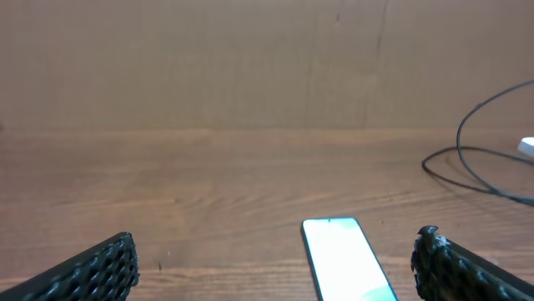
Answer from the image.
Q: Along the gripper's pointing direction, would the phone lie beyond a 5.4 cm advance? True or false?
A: True.
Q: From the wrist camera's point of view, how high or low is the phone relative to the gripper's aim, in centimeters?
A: Around 17.6 cm down, I think.
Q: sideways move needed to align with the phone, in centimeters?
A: That's 8.7 cm to the right.
